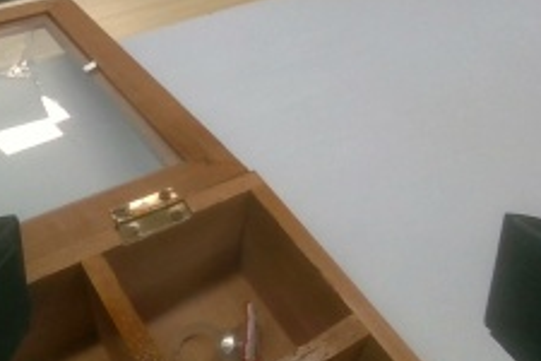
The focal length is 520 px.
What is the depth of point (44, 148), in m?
0.253
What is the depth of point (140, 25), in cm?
36.1
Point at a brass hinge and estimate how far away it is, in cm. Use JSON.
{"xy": [155, 210], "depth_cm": 17.8}
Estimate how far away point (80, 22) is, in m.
0.285
